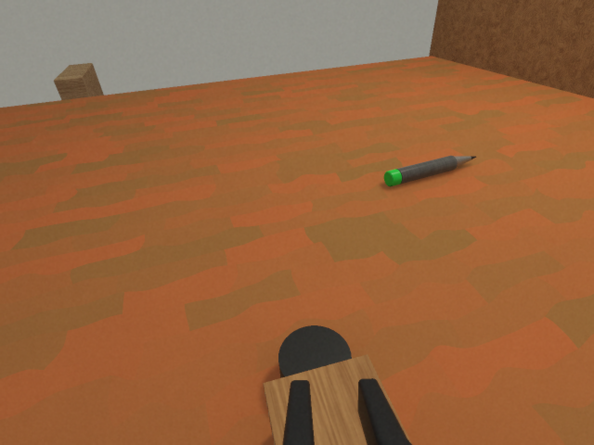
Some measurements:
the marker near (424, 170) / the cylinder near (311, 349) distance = 27 cm
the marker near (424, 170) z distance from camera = 39 cm
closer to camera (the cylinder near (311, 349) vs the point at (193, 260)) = the cylinder near (311, 349)
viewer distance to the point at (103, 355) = 23 cm
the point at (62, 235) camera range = 34 cm
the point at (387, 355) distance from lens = 22 cm
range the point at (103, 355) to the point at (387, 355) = 19 cm
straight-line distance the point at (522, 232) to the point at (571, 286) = 7 cm
